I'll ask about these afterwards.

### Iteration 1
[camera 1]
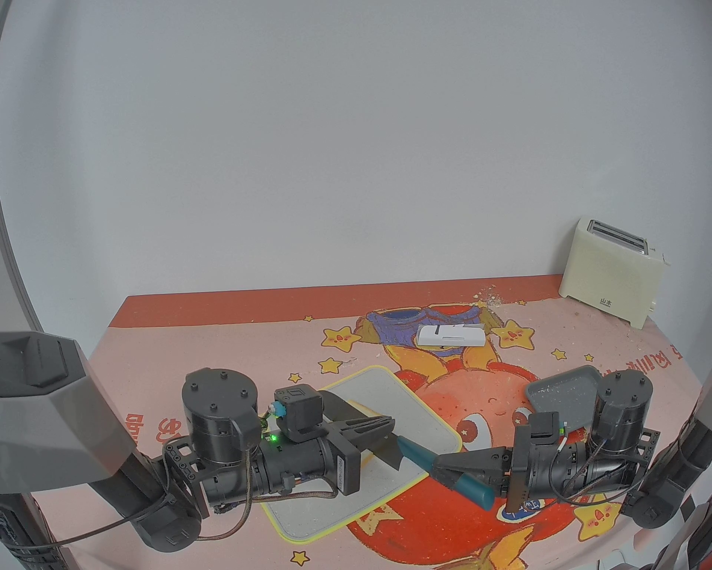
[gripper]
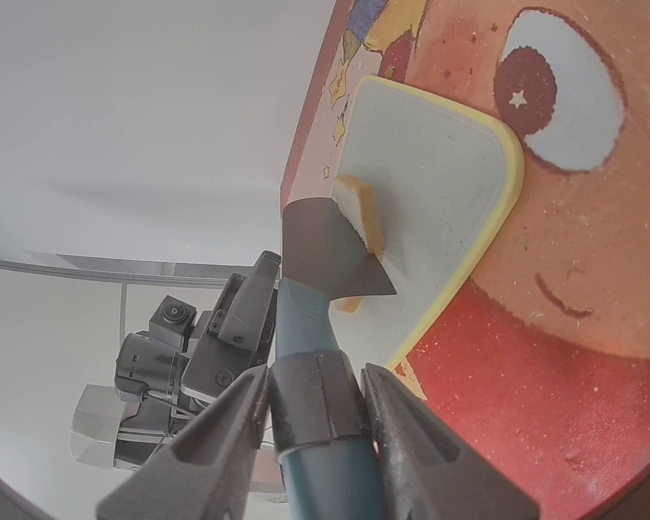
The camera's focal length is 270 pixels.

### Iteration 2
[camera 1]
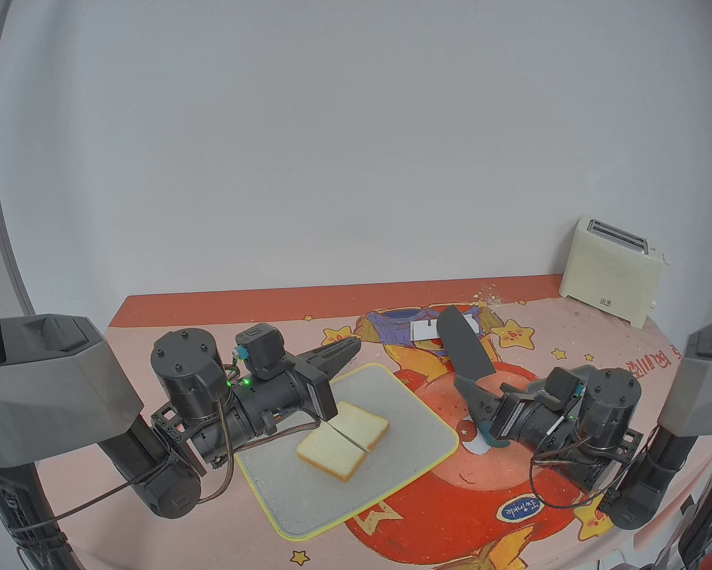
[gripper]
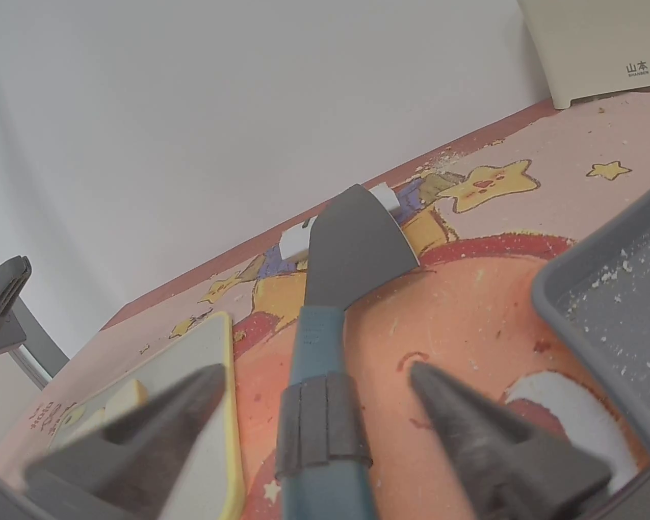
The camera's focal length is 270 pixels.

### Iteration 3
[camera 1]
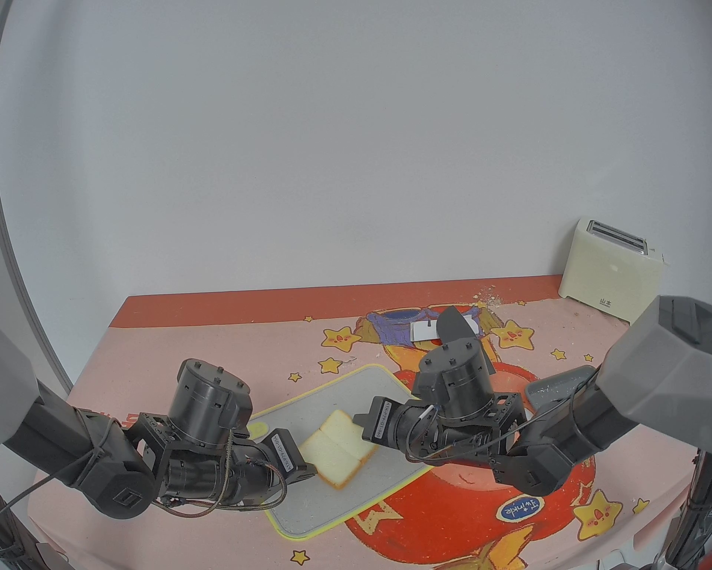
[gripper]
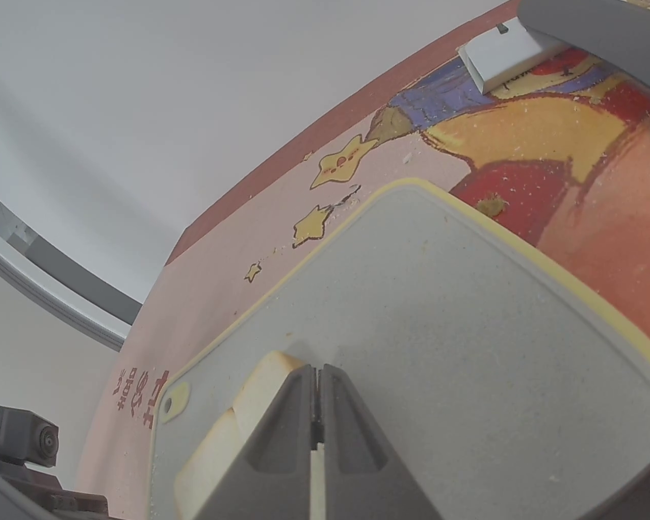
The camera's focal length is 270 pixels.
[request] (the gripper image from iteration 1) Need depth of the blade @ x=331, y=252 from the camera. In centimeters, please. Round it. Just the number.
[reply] 16
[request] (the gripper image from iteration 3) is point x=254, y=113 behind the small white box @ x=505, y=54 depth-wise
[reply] yes
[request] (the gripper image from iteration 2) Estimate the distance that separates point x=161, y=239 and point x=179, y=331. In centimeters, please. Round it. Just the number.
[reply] 32
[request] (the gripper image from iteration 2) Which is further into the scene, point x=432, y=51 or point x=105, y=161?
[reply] point x=105, y=161
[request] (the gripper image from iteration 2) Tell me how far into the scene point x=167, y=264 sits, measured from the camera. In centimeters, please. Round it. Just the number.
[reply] 53
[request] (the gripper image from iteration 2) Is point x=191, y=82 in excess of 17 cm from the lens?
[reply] yes
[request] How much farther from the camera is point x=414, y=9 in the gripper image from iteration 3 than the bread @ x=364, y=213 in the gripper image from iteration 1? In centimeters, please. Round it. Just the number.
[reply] 3
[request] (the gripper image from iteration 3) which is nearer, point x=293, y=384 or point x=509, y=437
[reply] point x=509, y=437
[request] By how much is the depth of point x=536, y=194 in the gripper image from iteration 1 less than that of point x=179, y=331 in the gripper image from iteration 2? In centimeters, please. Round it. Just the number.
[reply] 19
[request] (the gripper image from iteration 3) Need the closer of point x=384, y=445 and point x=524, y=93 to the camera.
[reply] point x=384, y=445
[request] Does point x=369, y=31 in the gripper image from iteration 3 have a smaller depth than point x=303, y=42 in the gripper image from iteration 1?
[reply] yes
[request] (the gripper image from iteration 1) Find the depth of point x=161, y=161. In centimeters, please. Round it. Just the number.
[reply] 61
